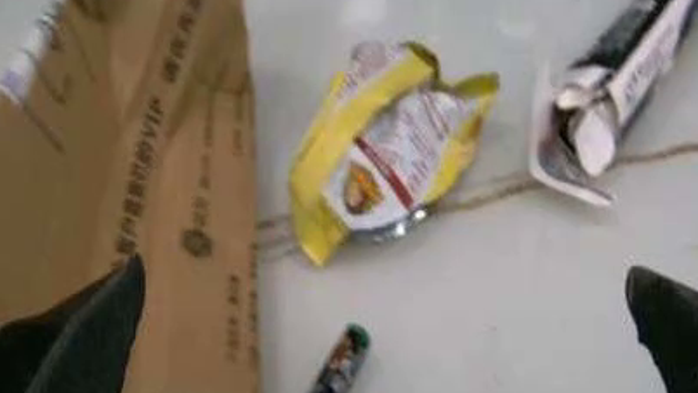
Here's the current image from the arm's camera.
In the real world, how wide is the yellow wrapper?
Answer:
6.1 centimetres
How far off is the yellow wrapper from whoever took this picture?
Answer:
22.8 centimetres
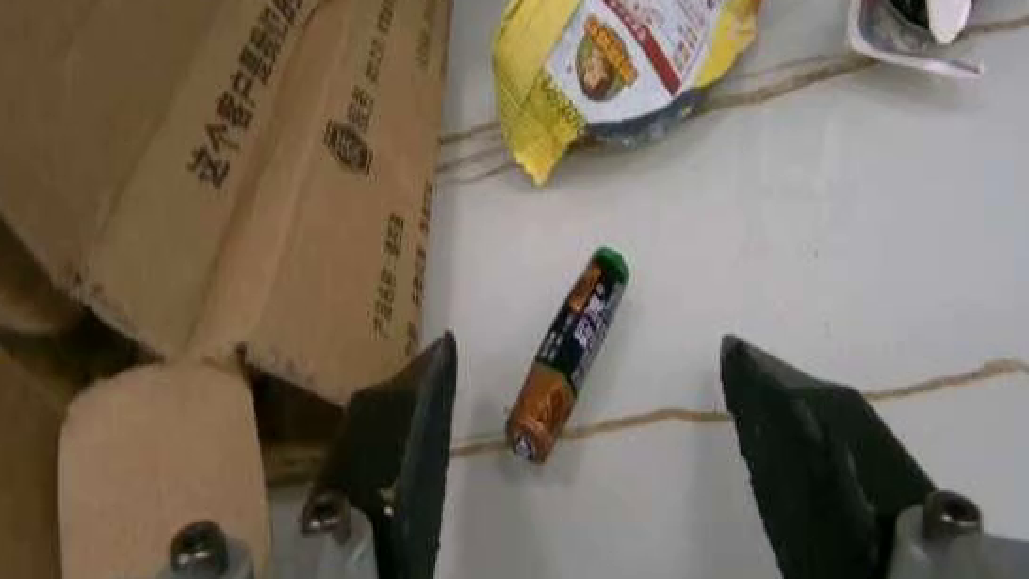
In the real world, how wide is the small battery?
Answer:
1.1 centimetres
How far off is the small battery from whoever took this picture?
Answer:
13.0 centimetres
